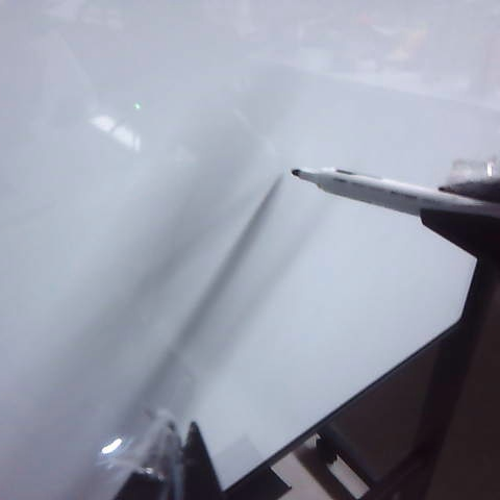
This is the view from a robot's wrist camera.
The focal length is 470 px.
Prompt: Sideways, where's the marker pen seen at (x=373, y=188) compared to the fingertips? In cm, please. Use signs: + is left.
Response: -8.6

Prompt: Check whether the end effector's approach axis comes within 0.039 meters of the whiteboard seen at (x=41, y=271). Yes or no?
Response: no

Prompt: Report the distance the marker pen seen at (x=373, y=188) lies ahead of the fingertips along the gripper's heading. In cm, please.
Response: 17.4

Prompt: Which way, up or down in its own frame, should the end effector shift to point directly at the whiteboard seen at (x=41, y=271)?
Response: down

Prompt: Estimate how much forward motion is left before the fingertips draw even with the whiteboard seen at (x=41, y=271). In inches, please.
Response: 5.4

